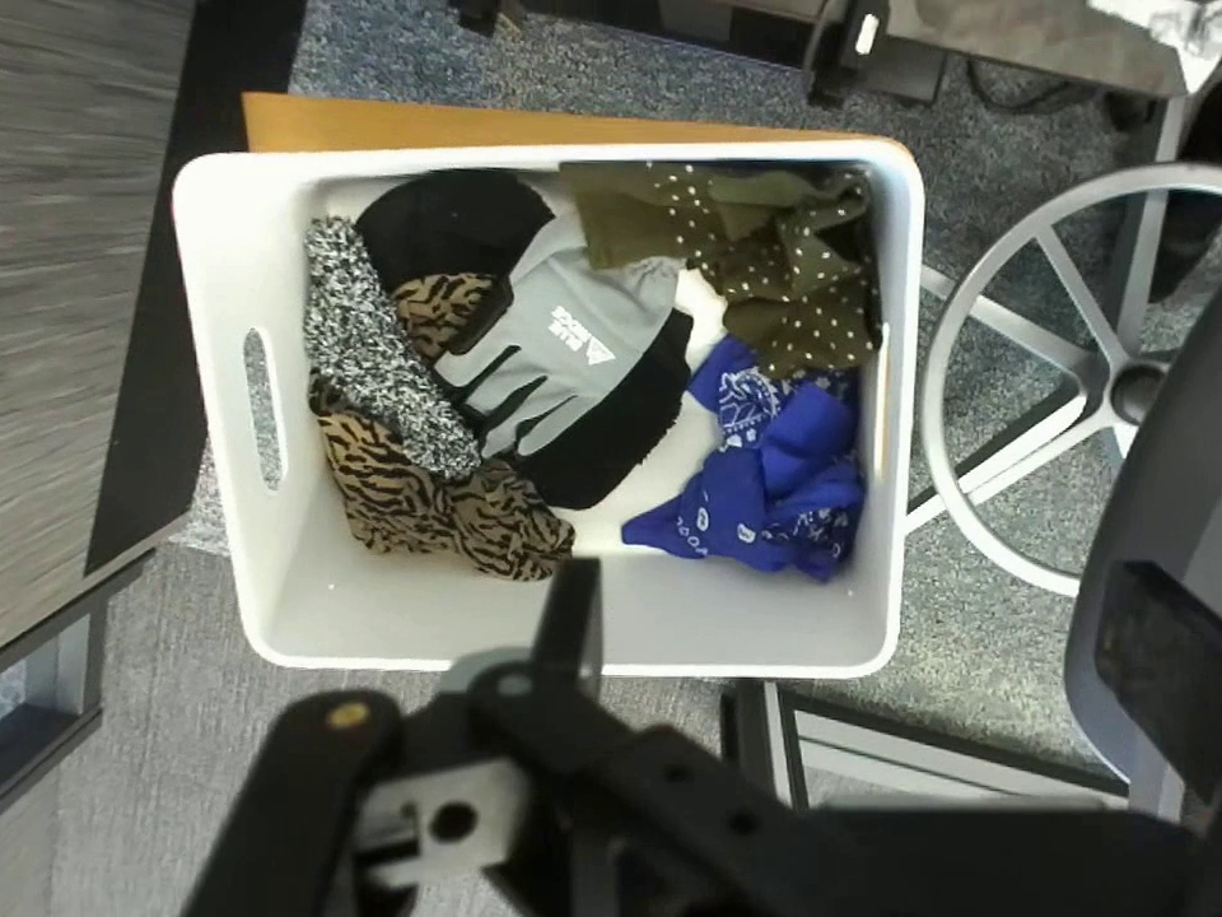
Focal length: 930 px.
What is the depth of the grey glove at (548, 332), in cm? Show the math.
Actual span ≈ 8.8 cm
Edges: (510, 303), (616, 386)
Span in the image = √((616 - 510)² + (386 - 303)²) = 135 px
Distance = focal length · actual span / span in the image = 930 · 8.8 / 135 = 60.6 cm
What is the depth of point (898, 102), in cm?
122.8
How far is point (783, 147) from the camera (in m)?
0.471
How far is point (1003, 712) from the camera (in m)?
1.496
